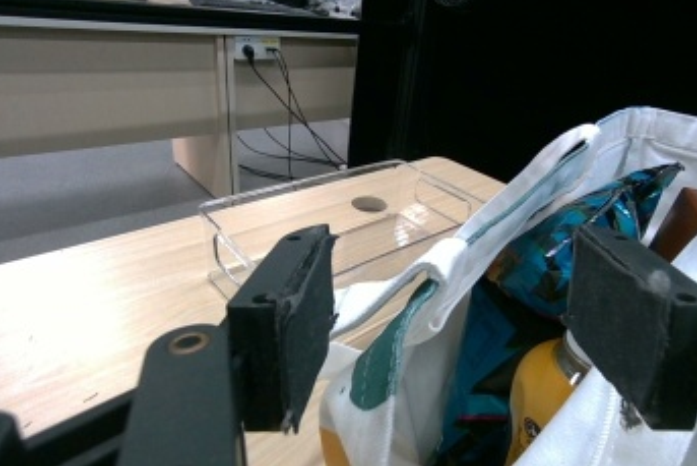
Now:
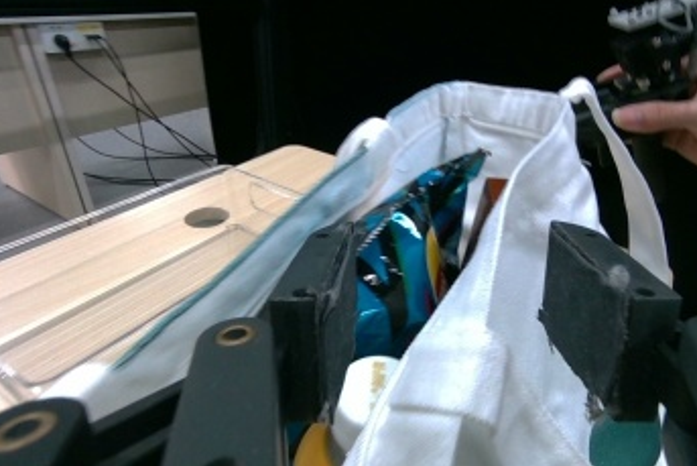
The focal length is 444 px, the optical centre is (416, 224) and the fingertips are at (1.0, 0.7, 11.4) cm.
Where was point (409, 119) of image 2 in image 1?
[606, 132]
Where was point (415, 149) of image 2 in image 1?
[601, 161]
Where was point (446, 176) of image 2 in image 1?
[647, 180]
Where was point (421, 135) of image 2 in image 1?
[608, 149]
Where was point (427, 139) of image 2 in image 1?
[610, 154]
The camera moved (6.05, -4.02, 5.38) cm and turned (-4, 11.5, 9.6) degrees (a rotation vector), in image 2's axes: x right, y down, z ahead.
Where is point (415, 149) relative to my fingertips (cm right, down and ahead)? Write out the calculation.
Match in image 1: (601, 161)
Lens distortion: small
Corrected for the turn = (601, 161) rotated by (4, -11.5, -9.6) degrees = (491, 112)
Shift in x = 491 - 415 = 76 px
Pixels from centre = 491 - 416 = 75 px
Depth = (focal length × move right - pixels from centre × move ahead) / shift = (444 × 6.05 - 75 × 5.38) / 76 = (2686.2 - 403.5) / 76 = 2282.7 / 76 = 30.0 cm
Right of the camera = (x - centre x) × depth / focal length = (415 - 416) × 30.0 / 444 = -0.1 cm
Down from the camera = (y - centre y) × depth / focal length = (149 - 224) × 30.0 / 444 = -5.1 cm
From the fingertips = (right, down, depth) - fingertips = (-0.1, -5.1, 30.0) - (1.0, 0.7, 11.4) = (-1.1, -5.8, 18.6) cm
Between the fingers? no
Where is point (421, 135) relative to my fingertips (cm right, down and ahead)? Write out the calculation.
Match in image 1: (608, 149)
Lens distortion: small
Corrected for the turn = (608, 149) rotated by (4, -11.5, -9.6) degrees = (495, 100)
Shift in x = 495 - 421 = 74 px
Pixels from centre = 495 - 416 = 79 px
Depth = (focal length × move right - pixels from centre × move ahead) / shift = (444 × 6.05 - 79 × 5.38) / 74 = (2686.2 - 425.02) / 74 = 2261.18 / 74 = 30.6 cm
Right of the camera = (x - centre x) × depth / focal length = (421 - 416) × 30.6 / 444 = 0.3 cm
Down from the camera = (y - centre y) × depth / focal length = (135 - 224) × 30.6 / 444 = -6.1 cm
From the fingertips = (right, down, depth) - fingertips = (0.3, -6.1, 30.6) - (1.0, 0.7, 11.4) = (-0.7, -6.8, 19.2) cm
Between the fingers? no
